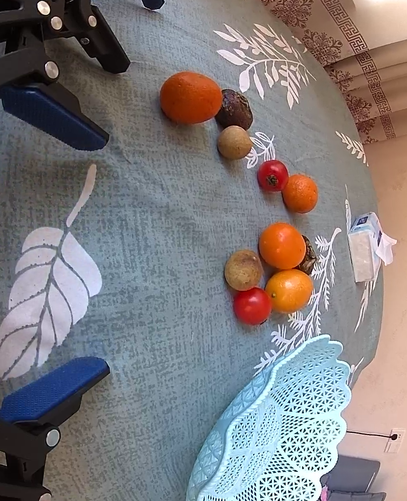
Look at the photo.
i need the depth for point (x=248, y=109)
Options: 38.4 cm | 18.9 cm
18.9 cm
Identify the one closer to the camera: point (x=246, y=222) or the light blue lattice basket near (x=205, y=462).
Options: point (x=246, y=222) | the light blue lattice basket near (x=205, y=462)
the light blue lattice basket near (x=205, y=462)
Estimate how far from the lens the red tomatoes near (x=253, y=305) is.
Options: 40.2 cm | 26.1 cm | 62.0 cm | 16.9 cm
16.9 cm
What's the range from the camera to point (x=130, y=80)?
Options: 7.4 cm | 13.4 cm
13.4 cm
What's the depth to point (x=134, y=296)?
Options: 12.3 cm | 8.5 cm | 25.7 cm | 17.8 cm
12.3 cm
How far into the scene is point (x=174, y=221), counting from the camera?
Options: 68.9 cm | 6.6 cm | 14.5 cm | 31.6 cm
14.5 cm
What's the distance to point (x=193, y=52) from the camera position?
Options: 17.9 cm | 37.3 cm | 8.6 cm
17.9 cm
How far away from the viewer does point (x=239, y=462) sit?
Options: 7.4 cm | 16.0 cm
16.0 cm
